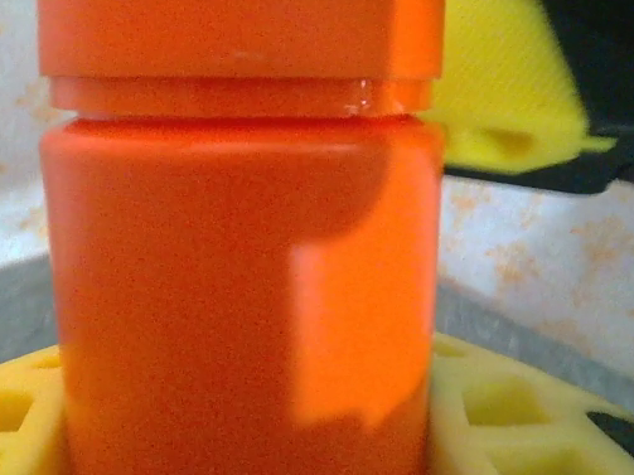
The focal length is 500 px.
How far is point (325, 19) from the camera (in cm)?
4.8
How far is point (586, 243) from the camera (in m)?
0.51
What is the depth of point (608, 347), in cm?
50.9
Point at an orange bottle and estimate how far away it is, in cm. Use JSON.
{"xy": [242, 45], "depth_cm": 4.8}
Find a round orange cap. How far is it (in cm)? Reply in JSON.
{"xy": [219, 3], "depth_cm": 4.7}
